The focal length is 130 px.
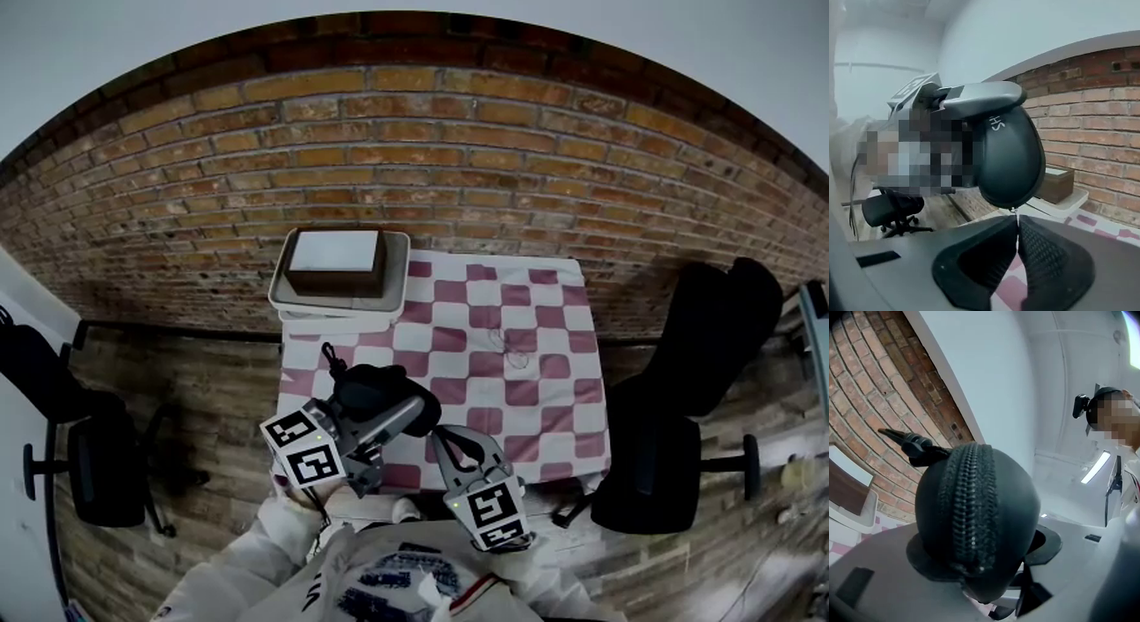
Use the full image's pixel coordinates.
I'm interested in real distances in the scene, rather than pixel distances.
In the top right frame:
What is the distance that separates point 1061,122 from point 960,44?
1.350 metres

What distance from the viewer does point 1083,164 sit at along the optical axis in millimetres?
449

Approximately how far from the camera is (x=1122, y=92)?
282 millimetres

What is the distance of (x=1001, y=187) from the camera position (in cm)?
10.9

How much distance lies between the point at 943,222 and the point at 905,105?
1.710 m

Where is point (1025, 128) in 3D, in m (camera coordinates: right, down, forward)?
(0.035, -0.024, 0.113)

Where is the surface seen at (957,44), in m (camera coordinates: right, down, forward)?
(-0.374, -1.217, 1.270)

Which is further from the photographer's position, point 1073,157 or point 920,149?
point 1073,157

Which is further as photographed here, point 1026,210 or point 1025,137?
point 1026,210

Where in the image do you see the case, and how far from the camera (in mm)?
(1008,157), 108 mm

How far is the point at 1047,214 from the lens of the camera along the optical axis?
0.365 meters

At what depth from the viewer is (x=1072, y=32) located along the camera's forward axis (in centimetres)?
30.1

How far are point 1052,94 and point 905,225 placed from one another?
1.637m

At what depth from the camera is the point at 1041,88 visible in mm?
597

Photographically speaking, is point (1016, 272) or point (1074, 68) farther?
point (1074, 68)

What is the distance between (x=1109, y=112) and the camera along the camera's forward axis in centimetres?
33.7

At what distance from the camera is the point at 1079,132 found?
452mm

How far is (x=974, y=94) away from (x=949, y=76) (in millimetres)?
1656
